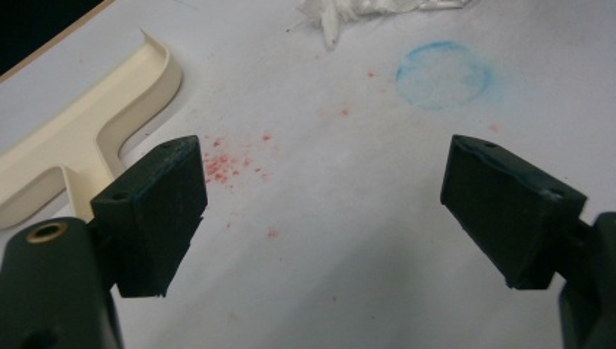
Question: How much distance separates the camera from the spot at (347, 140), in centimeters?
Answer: Around 16.1 centimeters.

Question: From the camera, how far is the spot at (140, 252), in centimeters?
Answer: I'd say 7.3 centimeters.

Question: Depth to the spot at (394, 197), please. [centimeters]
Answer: Close to 13.7 centimeters.

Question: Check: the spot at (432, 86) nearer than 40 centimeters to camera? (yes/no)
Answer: yes

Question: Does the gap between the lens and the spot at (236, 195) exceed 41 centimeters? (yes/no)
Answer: no

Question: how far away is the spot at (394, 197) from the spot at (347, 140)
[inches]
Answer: The distance is about 1.6 inches.

